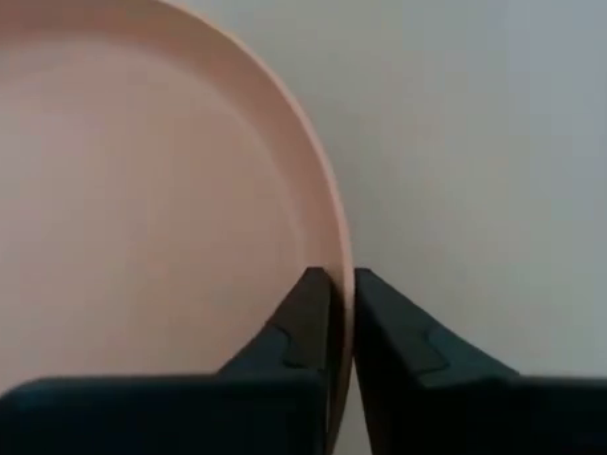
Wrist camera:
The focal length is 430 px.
Please report the distance between the lens and pixel (291, 315).
7.9 cm.
Say the depth of pixel (570, 21).
17.4 cm.
What's the distance to pixel (343, 138) from the camera position?
15.1 cm.
I'd like to know which is nearer the camera: pixel (461, 11) or pixel (509, 319).
Pixel (509, 319).
Give the 3D distance separating pixel (461, 11) and pixel (494, 332).
12.4 cm.
Compute the depth of pixel (488, 169) in camera coordinates.
15.2 cm.
Can you tell if pixel (494, 332) is more than 20 cm away from the camera?
No.
For the log: distance between pixel (291, 315) and pixel (509, 319)?
9.1 cm.
